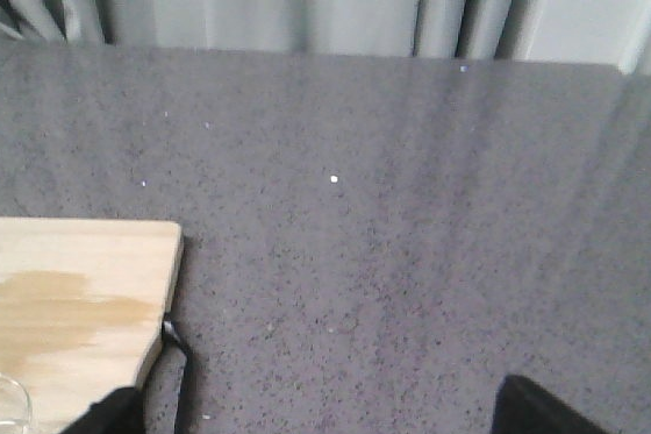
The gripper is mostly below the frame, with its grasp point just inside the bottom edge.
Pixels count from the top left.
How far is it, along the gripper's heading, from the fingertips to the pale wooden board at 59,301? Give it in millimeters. 212 millimeters more.
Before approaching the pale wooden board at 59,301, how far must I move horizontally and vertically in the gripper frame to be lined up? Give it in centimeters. Go 15.3 centimeters left and 6.7 centimeters down.
